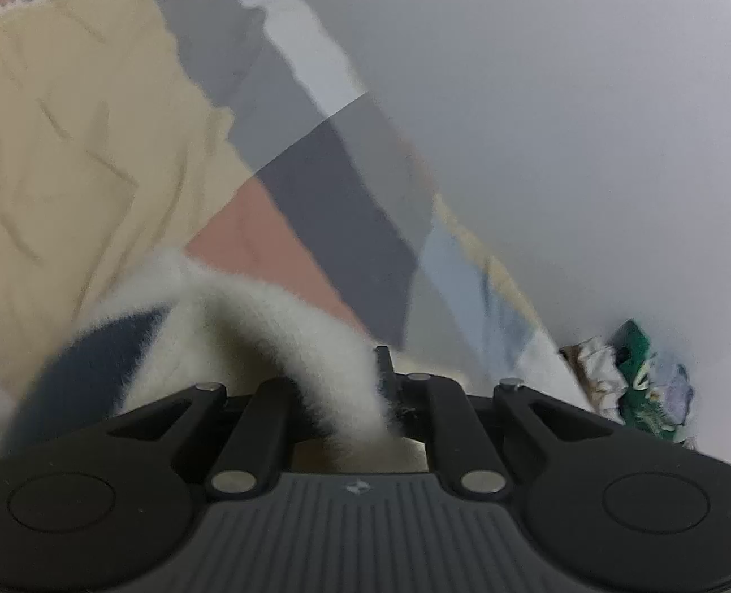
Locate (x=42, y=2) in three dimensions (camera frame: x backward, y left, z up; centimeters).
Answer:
(-14.9, 18.6, 16.3)

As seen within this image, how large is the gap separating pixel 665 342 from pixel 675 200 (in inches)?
21.85

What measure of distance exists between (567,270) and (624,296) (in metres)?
0.24

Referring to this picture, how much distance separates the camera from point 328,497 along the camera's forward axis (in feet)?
0.20

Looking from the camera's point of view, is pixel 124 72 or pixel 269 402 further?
pixel 124 72

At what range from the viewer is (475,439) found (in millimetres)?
76

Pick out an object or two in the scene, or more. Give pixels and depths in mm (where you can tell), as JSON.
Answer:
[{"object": "fluffy cream sweater", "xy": [270, 321]}, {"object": "white wall", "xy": [587, 101], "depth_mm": 953}]

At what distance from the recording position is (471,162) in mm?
1137

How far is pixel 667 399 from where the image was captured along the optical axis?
1.18 meters

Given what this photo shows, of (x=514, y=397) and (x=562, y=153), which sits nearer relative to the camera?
(x=514, y=397)

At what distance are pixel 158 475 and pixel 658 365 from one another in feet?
5.12

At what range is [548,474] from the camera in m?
0.06

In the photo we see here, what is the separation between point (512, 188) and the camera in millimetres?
1151

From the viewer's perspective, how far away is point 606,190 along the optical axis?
42.53 inches

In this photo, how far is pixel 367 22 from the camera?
97.4 cm

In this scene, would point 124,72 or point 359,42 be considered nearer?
point 124,72

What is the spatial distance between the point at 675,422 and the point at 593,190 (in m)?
0.88

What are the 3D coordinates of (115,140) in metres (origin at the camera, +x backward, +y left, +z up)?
(-0.182, 0.127, 0.077)
